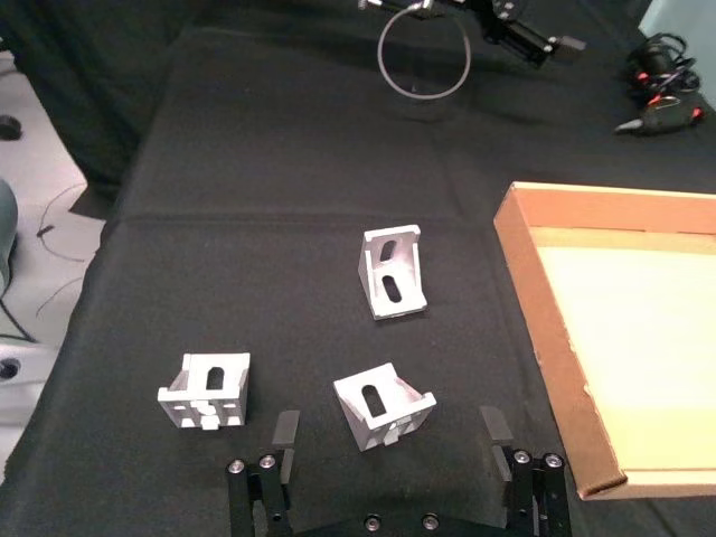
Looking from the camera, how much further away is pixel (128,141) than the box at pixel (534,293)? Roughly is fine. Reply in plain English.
Relative to the box at pixel (534,293), pixel (128,141) is further back by 83 centimetres.
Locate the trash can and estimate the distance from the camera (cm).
I can't spot any trash can.
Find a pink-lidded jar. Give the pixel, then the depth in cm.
I don't see any pink-lidded jar in this image.
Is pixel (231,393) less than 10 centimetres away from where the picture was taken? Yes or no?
no
